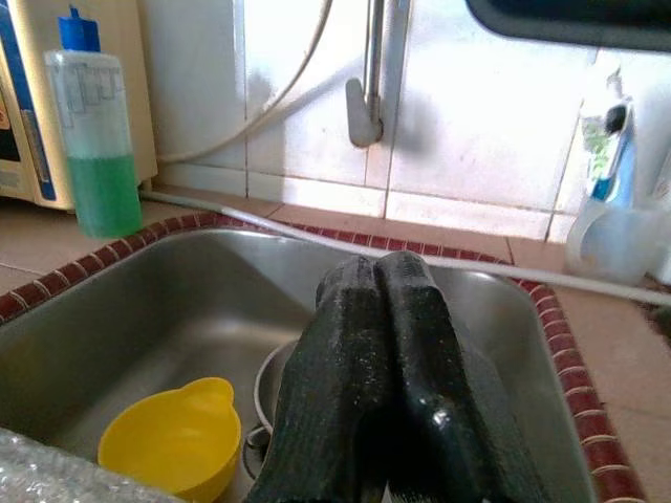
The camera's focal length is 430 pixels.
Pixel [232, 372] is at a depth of 47 cm.
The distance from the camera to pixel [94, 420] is 38 cm.
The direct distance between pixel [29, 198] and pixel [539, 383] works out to 52 cm.
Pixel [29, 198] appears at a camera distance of 44 cm.
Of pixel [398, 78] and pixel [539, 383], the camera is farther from pixel [398, 78].
